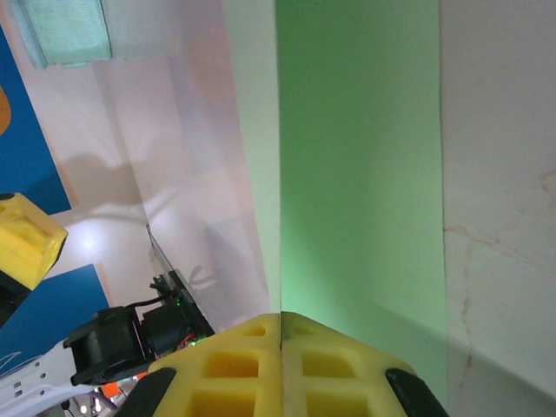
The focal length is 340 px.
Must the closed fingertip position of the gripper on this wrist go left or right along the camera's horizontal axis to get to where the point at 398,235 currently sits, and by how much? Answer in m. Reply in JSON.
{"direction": "right", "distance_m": 0.032}

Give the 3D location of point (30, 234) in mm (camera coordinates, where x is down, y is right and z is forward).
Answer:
(13, -126, 173)

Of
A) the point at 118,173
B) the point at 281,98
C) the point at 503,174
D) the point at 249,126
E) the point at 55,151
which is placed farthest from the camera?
the point at 118,173

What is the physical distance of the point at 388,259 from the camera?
99mm

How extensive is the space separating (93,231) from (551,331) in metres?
0.75

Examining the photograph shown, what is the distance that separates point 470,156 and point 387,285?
0.05m

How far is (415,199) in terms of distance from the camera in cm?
8.4

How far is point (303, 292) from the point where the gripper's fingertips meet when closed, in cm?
6.3

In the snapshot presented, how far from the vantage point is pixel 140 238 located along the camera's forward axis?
2.407ft

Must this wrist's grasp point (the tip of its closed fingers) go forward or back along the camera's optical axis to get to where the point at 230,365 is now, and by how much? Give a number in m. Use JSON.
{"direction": "back", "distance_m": 0.021}

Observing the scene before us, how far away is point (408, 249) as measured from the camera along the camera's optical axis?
91 mm

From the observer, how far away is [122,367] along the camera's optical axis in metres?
0.41

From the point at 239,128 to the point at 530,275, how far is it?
129mm

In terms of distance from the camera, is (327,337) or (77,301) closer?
(327,337)

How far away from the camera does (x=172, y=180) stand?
0.35 meters

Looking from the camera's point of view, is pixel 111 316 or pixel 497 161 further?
pixel 111 316

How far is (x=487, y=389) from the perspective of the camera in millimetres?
82

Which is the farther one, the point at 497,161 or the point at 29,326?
the point at 29,326

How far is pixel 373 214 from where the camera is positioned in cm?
9.9

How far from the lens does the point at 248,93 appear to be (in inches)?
5.70

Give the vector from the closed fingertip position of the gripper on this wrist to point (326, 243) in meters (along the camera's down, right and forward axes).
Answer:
(-0.021, 0.017, 0.032)

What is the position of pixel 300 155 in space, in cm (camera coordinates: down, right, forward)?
(-1.9, 0.9, 12.4)

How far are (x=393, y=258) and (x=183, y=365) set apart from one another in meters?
0.06

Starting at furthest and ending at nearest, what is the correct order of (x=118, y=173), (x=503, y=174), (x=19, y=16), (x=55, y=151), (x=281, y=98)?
(x=118, y=173)
(x=55, y=151)
(x=19, y=16)
(x=281, y=98)
(x=503, y=174)

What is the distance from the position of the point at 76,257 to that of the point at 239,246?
0.60 m

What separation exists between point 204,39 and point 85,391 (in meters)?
0.42

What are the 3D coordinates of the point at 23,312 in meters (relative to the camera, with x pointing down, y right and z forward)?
(0.200, -0.488, 0.652)
